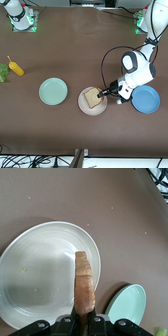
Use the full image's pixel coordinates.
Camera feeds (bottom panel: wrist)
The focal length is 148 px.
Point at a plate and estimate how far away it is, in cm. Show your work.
Pixel: (16, 285)
Opposite edges: (0, 316), (88, 233)
Size in pixels = sqrt((88 - 0)^2 + (316 - 233)^2) = 121 px
Actual size ≈ 19.4 cm
Distance = focal length * actual size / size in pixels = 148 * 19.4 / 121 = 23.7 cm
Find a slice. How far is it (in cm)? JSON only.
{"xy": [84, 285], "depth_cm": 12.9}
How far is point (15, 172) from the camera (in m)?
0.212
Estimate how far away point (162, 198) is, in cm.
51.0
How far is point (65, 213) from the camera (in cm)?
27.7
